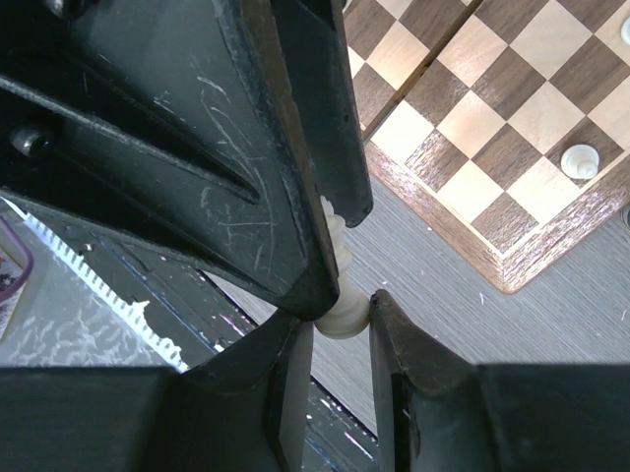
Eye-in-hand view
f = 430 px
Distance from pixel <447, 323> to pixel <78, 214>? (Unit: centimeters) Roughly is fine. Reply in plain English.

Straight-line distance, pixel <78, 214> to pixel <447, 323>: 30 cm.

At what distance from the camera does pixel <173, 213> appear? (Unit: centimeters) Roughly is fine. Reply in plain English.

Pixel <173, 213> sits 10 cm from the camera.

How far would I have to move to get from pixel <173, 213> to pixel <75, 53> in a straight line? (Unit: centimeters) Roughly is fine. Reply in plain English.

The distance separating pixel <173, 213> and pixel <75, 53> is roughly 4 cm.

